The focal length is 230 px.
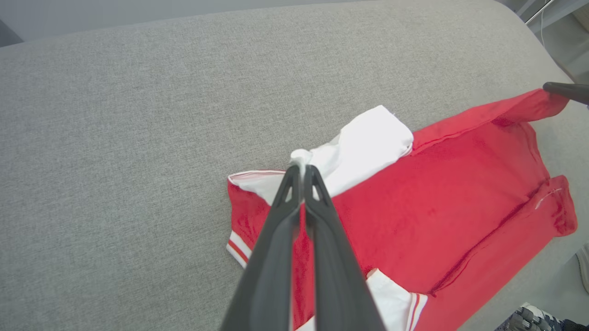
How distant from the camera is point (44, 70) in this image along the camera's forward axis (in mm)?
223

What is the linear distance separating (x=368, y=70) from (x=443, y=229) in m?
0.215

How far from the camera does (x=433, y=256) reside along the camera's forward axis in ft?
0.784

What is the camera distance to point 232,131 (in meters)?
0.232

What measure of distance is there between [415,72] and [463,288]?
0.912ft

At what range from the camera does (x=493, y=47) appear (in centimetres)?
39.2

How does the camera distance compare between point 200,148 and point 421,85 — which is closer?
point 200,148

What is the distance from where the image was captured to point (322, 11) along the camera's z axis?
1.108 feet

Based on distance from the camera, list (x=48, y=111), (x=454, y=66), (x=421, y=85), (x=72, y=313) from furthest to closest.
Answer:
(x=454, y=66), (x=421, y=85), (x=48, y=111), (x=72, y=313)

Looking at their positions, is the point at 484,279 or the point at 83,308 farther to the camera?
the point at 484,279

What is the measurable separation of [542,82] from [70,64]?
28.54 inches

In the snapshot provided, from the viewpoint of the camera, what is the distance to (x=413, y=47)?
0.337m

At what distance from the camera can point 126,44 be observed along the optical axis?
0.251 meters

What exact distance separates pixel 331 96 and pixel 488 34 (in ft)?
1.262

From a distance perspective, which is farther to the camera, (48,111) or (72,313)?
(48,111)

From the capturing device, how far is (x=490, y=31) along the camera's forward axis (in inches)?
16.28

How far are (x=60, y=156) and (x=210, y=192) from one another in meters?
0.140

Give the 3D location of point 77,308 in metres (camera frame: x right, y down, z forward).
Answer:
(-0.171, 0.120, 0.165)

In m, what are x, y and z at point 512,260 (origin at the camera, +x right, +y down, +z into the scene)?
(0.272, 0.128, 0.265)

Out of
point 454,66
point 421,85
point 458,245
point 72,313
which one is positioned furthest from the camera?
point 454,66

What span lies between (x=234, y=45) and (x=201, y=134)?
12.7cm

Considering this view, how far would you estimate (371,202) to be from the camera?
0.238m

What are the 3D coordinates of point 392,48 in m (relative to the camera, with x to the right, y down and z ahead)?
(0.144, -0.159, 0.325)
